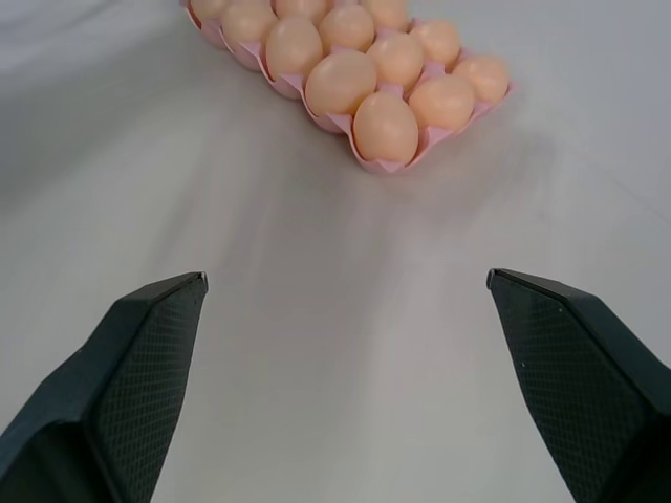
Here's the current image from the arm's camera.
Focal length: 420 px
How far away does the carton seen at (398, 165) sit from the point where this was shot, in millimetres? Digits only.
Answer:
241
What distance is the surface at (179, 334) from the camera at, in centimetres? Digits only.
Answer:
8.6
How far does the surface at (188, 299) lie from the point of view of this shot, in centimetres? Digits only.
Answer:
9.3
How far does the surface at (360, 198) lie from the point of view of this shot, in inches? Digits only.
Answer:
10.3
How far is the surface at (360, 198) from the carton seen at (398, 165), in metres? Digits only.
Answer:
0.034
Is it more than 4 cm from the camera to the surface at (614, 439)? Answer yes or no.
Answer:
Yes
